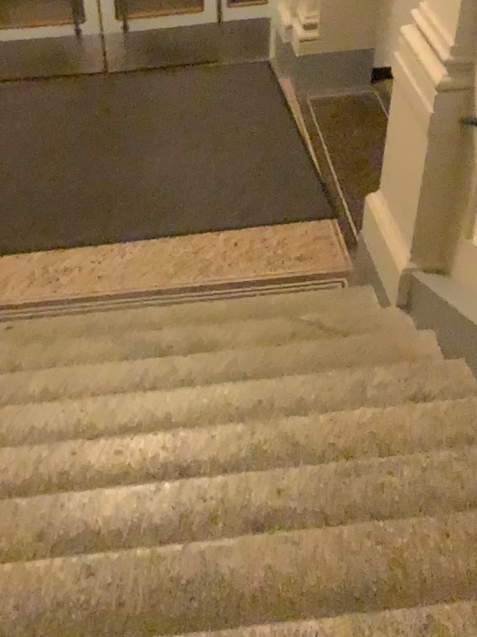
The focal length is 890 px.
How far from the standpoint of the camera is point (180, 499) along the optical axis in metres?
2.69

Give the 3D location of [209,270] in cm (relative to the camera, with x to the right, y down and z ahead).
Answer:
(-16, -26, 485)

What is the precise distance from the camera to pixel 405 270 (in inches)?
165

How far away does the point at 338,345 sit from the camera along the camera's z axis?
3.81 meters

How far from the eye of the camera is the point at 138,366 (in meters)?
3.75

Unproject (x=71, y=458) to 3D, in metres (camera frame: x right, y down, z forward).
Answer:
(-0.56, 0.47, 2.99)

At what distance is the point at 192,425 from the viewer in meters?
3.19

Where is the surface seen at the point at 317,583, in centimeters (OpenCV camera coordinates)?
(19, 66, 227)

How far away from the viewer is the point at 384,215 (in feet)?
14.3

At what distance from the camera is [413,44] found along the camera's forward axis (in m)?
3.61

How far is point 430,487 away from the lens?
8.73ft

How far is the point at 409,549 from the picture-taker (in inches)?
93.9
